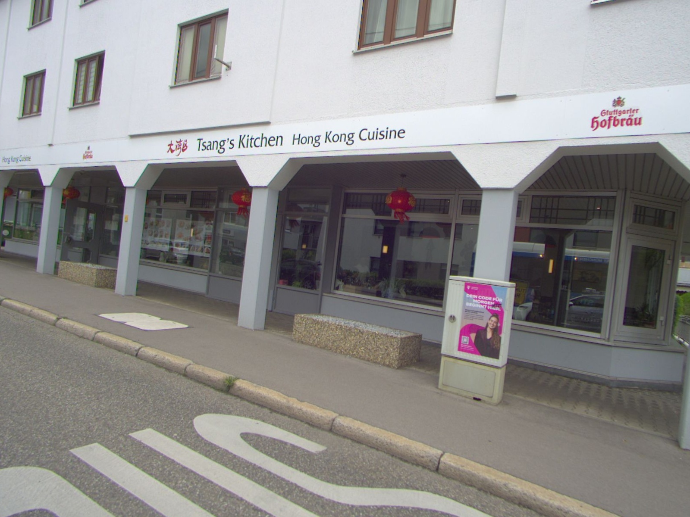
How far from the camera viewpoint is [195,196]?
1447cm

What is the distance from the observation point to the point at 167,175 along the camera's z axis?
11.6 m

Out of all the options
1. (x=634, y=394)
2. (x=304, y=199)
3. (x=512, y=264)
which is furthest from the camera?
(x=304, y=199)

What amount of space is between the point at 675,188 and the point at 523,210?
227cm

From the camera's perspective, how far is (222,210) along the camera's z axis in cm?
1198

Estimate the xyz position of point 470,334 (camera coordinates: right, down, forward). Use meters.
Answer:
(1.54, 0.90, 5.14)

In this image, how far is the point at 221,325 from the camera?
785 cm

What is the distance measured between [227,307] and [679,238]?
928 centimetres

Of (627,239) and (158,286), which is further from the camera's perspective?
(158,286)

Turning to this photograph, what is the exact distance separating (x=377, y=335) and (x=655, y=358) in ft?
15.2

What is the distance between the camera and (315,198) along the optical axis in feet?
38.7

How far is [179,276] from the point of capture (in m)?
13.0

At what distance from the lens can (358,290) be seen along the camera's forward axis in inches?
388

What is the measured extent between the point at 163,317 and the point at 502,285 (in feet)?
20.2

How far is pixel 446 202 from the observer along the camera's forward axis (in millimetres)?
9747

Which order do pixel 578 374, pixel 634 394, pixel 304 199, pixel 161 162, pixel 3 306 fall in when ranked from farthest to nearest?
pixel 304 199
pixel 161 162
pixel 3 306
pixel 578 374
pixel 634 394

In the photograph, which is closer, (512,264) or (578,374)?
(512,264)

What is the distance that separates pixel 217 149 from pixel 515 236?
5.86 meters

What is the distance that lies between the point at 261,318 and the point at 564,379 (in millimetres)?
5270

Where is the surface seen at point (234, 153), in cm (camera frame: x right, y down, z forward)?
(-210, -193, 828)

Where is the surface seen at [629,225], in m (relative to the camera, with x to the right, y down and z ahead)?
(4.66, -0.52, 6.79)

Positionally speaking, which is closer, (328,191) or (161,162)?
(161,162)

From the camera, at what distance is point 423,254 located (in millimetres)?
13707
